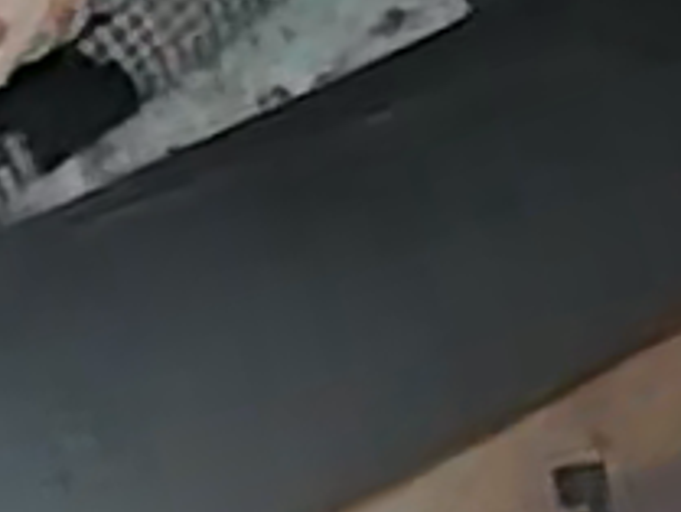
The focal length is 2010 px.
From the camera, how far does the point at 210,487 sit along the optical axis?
0.409 m

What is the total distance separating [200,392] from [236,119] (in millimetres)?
61

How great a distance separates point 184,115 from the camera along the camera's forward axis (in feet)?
1.411

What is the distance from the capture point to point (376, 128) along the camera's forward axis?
42.8cm

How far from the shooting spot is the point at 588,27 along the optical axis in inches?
16.96

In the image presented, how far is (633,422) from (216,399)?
0.280 feet

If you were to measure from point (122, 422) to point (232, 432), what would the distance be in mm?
23

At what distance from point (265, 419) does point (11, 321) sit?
5.6 cm

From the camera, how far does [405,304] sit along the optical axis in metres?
0.419

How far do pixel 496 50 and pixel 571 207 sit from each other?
0.124 feet

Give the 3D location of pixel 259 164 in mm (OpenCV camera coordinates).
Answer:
(-17, -19, 426)

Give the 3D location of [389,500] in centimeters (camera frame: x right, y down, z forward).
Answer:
(1.0, 5.0, 40.8)

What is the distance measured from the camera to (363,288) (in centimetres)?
42.0

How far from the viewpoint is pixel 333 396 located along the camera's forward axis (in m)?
0.415

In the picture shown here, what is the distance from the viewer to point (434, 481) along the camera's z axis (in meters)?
0.409

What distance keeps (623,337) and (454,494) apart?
0.048 meters

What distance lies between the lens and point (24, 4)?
0.315 metres

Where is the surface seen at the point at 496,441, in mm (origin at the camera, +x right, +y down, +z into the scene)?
(32, 38, 411)
